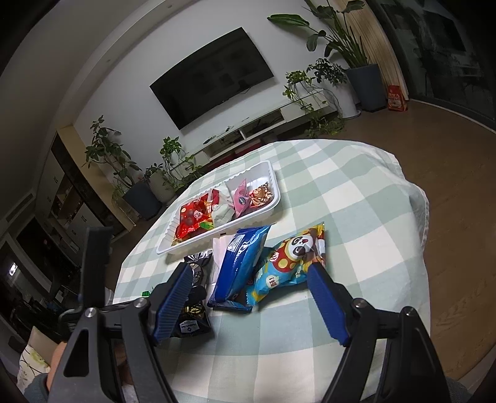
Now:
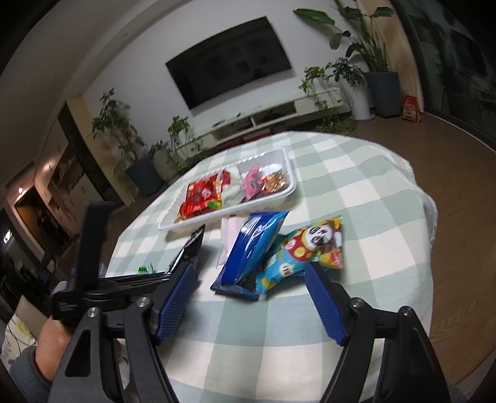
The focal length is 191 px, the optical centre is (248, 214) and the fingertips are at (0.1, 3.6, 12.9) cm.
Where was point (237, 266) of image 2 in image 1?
[226, 283]
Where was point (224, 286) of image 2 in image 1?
[218, 302]
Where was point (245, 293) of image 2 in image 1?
[238, 306]
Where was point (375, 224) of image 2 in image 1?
[360, 226]
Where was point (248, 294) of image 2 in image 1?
[241, 307]
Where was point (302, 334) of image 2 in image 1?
[294, 340]
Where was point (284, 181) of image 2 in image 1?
[270, 194]
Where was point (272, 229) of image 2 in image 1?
[256, 244]
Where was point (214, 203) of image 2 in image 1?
[206, 223]
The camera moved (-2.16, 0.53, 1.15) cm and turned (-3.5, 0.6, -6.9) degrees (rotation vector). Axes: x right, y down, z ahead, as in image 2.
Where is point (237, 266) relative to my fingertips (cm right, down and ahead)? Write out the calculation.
In image 1: (226, 283)
Lens distortion: small
With the camera's turn undone = (226, 283) rotated by (3.5, -0.6, 6.9) degrees = (217, 267)
Disparity in x = 217 - 237 = -20 px
Pixels from centre = 217 - 248 = -31 px
Depth = (focal length · move right - pixels from centre · move ahead) / disparity = (191 · (-2.16) - (-31) · 1.15) / (-20) = (-412.56 - (-35.65)) / (-20) = -376.91 / (-20) = 18.8 cm
Right of the camera ≈ -1.1 cm
Down from the camera ≈ 5.3 cm
Offset = (right, down, depth) - fingertips = (-1.1, 5.3, 18.8) - (0.1, 3.6, 12.9) = (-1.2, 1.7, 5.9) cm
Between the fingers? no
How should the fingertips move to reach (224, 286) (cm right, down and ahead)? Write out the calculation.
In image 1: (218, 302)
Lens distortion: too large to triangulate
Estimated depth ≈ 18.4 cm
Right of the camera ≈ -2.5 cm
Down from the camera ≈ 7.4 cm
Offset = (right, down, depth) - fingertips = (-2.5, 7.4, 18.4) - (0.1, 3.6, 12.9) = (-2.6, 3.8, 5.5) cm
Between the fingers? no
